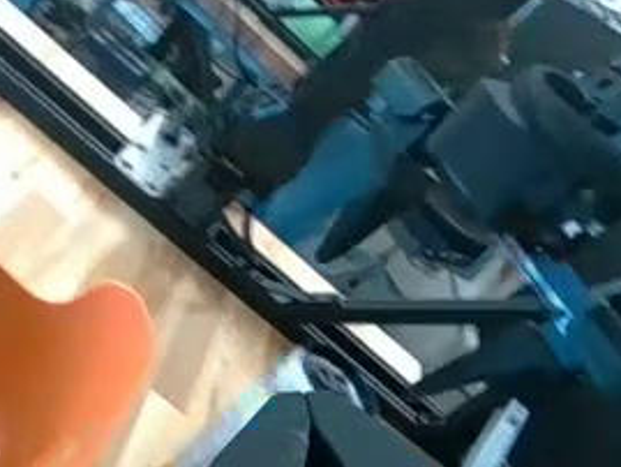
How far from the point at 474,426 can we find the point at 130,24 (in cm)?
213.7

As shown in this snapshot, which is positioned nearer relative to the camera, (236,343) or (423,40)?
(423,40)

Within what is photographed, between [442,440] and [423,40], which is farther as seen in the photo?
[442,440]

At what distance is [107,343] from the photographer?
0.377 metres

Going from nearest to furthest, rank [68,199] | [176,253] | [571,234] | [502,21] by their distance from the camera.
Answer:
[571,234] → [502,21] → [68,199] → [176,253]

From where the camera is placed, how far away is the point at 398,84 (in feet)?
1.189

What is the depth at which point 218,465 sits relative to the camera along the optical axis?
0.253 ft

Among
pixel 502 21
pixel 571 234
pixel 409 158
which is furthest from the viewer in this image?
pixel 502 21

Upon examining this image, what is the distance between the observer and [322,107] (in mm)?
633

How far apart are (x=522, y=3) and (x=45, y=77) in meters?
0.442

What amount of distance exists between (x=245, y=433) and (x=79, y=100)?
71.2 centimetres

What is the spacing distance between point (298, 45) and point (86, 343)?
5.053ft

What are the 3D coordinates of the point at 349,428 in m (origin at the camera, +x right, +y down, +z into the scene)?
(0.005, 0.024, 0.090)

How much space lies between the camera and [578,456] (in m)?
0.941

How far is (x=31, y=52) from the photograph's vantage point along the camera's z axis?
747mm

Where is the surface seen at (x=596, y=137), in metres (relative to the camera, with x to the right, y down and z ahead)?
(0.106, -0.035, 0.293)

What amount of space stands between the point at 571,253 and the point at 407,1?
0.292 meters

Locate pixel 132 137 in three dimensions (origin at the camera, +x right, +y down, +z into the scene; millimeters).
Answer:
(-184, -98, 768)

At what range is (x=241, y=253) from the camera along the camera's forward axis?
754mm

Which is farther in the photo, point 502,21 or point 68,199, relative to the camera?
point 68,199

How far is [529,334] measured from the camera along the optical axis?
12.58 inches

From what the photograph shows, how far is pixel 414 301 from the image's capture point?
2.419 ft

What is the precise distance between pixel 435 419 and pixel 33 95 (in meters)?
0.522
